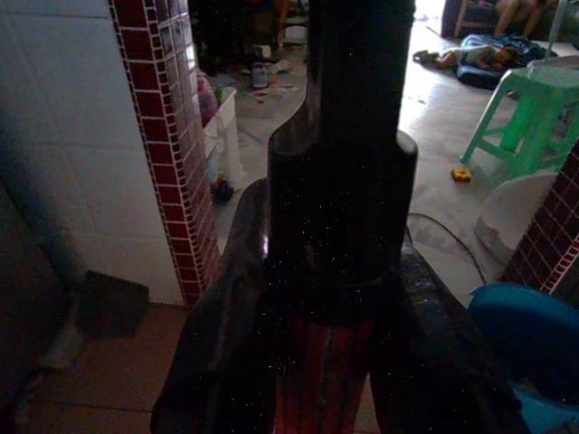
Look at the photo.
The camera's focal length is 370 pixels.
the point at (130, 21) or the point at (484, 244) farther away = the point at (484, 244)
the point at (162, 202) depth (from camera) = 80.6 cm
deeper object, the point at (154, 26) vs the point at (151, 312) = the point at (151, 312)
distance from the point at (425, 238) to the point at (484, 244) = 19.2 cm
